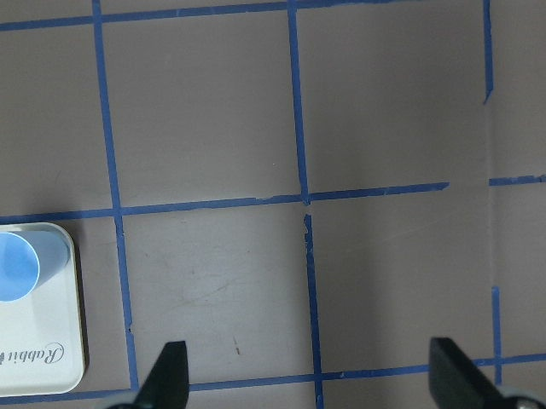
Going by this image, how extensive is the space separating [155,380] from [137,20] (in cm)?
48.2

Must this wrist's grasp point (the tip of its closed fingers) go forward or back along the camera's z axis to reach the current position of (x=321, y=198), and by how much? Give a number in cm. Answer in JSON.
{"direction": "forward", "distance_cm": 34.6}

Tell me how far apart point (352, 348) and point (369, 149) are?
26.2cm

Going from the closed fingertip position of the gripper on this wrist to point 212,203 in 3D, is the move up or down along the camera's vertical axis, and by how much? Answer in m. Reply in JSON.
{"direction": "up", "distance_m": 0.061}

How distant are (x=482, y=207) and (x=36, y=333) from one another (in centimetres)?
59.9

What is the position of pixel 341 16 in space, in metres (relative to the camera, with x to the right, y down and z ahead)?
(0.082, -0.235, 0.490)

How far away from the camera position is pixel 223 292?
20.21 inches

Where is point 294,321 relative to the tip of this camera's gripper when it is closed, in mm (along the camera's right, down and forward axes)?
(13, 94, 357)

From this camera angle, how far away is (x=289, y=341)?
0.52 metres

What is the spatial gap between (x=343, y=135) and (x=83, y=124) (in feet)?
1.07

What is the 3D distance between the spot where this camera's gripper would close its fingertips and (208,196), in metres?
0.36

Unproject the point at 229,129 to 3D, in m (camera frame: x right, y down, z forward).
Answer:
(-0.057, -0.097, 0.498)

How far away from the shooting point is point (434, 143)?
0.50 metres

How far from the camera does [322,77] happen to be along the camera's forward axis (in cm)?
49.5

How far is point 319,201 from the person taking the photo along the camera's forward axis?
0.51 meters

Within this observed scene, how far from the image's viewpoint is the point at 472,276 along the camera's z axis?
0.52 m

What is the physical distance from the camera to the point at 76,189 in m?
0.50

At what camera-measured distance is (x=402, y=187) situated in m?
0.51

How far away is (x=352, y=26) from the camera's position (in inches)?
19.34

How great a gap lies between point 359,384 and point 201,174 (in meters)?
0.35

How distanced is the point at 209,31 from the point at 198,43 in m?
0.02

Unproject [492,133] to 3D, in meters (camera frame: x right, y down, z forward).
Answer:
(0.277, -0.093, 0.504)
